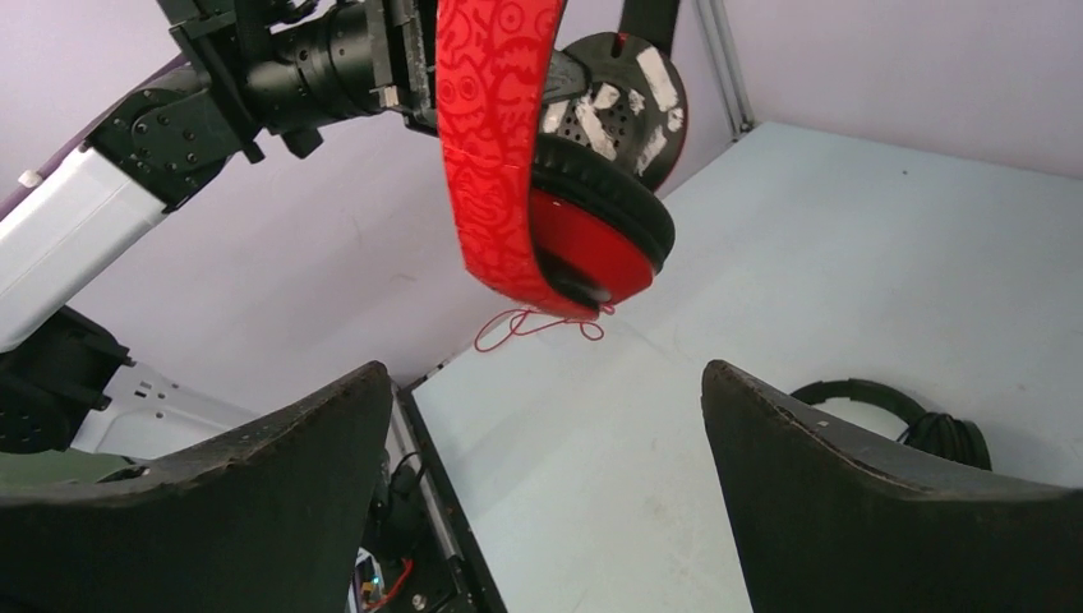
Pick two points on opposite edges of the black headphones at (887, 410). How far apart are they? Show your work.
True size ≈ 15.0 cm
Opposite edges: (816, 381), (989, 453)
Size in the image = √((989 − 816)² + (453 − 381)²) = 187 px
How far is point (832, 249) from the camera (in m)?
0.629
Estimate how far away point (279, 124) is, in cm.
32.7
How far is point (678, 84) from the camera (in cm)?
24.3
